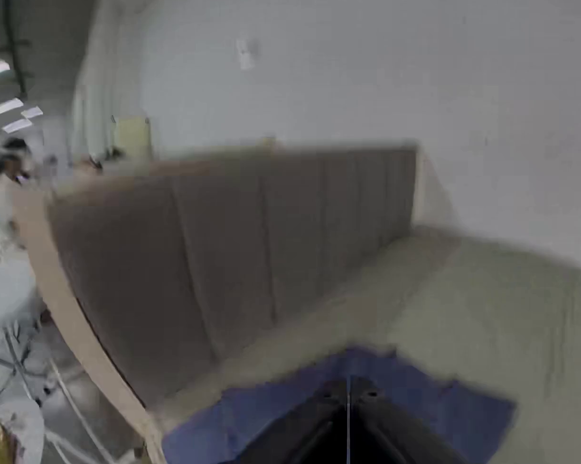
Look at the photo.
Q1. I want the one farther from the camera, point (152, 126) or point (385, 184). Reply in plain English.
A1. Of the two, point (152, 126) and point (385, 184), the farther is point (152, 126).

Q2. What's the spatial distance between point (152, 126) and point (545, 251)? Reply in plain English.
A2. Going straight from point (152, 126) to point (545, 251) covers 367.3 cm.

Q3. Which is closer to where the photo was taken from, point (154, 81) or point (149, 138)? Reply in plain English.
A3. Of the two, point (154, 81) and point (149, 138), the one nearest the camera is point (154, 81).

Q4. What depth does the camera see point (435, 328) at? Reply in plain English.
A4. Measured from the camera, point (435, 328) is 45.7 cm away.

